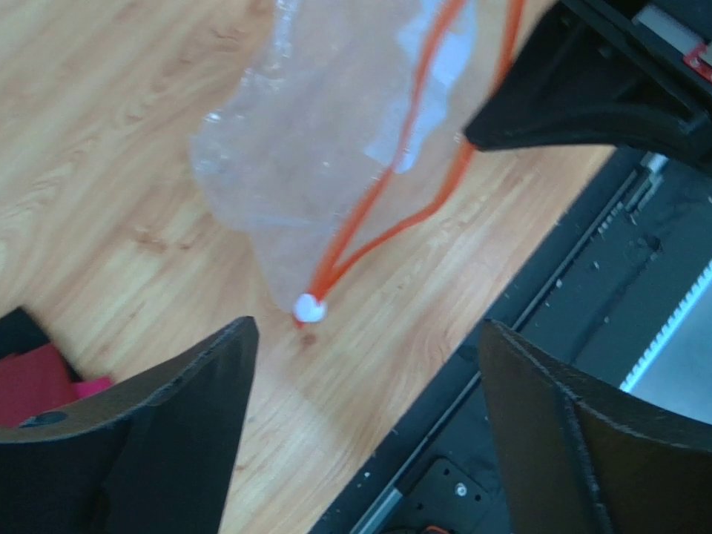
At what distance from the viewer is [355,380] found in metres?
0.455

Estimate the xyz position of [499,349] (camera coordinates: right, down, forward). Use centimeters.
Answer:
(3.9, 2.2, 12.9)

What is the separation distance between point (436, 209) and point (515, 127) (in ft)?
0.752

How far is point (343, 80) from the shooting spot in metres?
0.469

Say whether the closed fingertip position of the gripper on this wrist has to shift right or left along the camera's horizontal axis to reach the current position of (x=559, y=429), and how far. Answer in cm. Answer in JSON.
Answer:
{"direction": "right", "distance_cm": 3.4}

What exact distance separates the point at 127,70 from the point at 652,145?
0.438 metres

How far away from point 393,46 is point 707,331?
1.439 feet

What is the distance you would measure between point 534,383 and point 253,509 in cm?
41.3

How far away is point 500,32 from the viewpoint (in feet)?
1.601

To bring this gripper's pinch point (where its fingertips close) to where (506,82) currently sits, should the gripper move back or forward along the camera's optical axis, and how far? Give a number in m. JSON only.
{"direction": "forward", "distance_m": 0.101}

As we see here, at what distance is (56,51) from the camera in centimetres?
44.5

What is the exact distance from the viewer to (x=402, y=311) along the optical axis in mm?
463

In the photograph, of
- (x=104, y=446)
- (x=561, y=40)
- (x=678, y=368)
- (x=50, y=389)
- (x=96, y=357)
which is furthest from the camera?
(x=678, y=368)

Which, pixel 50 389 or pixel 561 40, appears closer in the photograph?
pixel 561 40

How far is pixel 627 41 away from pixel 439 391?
0.348m

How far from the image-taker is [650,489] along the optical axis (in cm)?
5.9

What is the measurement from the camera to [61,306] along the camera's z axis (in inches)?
17.07

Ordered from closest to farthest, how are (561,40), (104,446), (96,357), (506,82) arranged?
(104,446) < (561,40) < (506,82) < (96,357)

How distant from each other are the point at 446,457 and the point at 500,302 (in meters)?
0.160

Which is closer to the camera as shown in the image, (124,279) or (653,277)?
(124,279)

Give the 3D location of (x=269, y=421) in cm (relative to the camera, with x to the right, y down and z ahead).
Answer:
(-7.9, 14.3, 44.5)

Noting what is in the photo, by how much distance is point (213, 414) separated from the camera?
0.110 m

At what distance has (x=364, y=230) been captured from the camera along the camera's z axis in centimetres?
46.3

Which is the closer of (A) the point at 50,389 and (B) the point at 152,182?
(A) the point at 50,389

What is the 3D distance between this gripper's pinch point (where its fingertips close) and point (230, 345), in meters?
0.044

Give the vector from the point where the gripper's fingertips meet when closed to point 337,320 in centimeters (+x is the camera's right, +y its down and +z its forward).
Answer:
(-2.1, 3.0, 30.7)

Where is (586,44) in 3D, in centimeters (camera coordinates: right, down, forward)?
(10.5, -10.1, 21.5)
